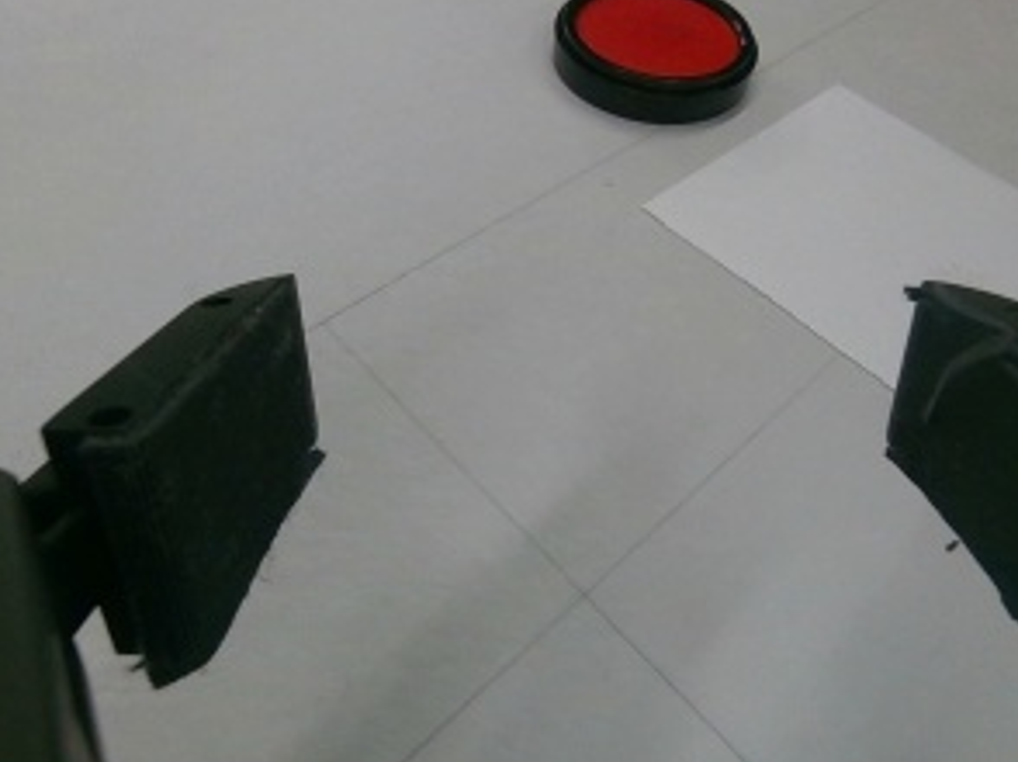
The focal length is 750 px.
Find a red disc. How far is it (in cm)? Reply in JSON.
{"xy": [652, 32], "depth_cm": 25.2}
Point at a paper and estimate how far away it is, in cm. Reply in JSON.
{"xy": [843, 209], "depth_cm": 22.8}
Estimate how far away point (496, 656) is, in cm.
14.4
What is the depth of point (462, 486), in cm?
16.4
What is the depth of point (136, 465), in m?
0.067
